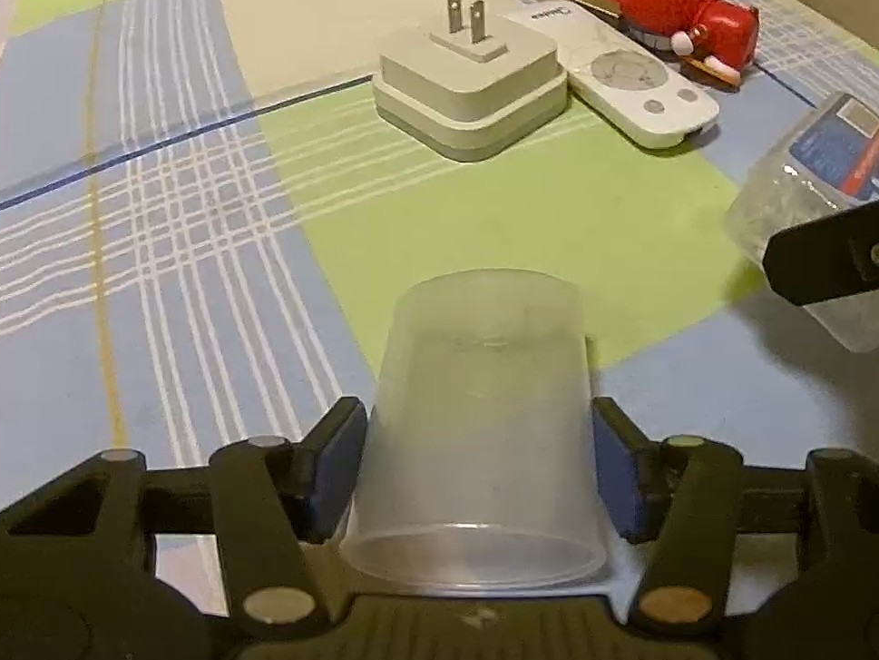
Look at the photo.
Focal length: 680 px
Question: Which is horizontally closer to the image's left edge, the white remote or the white plug adapter?
Answer: the white plug adapter

Question: Which of the image's two halves, left or right, should you print if you want the white remote out of the print?
Answer: left

Question: If the arm adds an item to the left end of the row formed by the red figurine and the white plug adapter, which one does it go next to, the white plug adapter or the red figurine?
Answer: the white plug adapter

Question: When swapping the red figurine and the frosted plastic cup, which object travels toward the right of the frame: the red figurine or the frosted plastic cup?
Answer: the frosted plastic cup

Question: Would a depth camera at this viewpoint give the frosted plastic cup a greater depth reading than the red figurine?
Answer: no

Question: Scanning the photo from top to bottom, which of the white remote or the frosted plastic cup would you reach first?
Answer: the white remote

